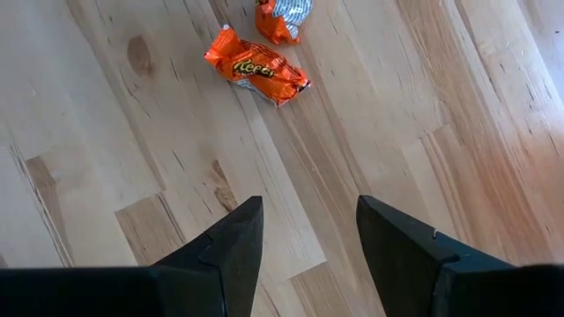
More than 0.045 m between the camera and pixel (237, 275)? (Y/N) Y
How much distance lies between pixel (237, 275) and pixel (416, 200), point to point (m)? 0.189 m
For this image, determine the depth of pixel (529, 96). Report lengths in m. 0.226 m
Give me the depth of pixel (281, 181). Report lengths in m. 0.219 m
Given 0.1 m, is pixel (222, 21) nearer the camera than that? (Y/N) N
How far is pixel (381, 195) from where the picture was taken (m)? 0.221 m
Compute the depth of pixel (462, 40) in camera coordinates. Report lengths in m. 0.224 m
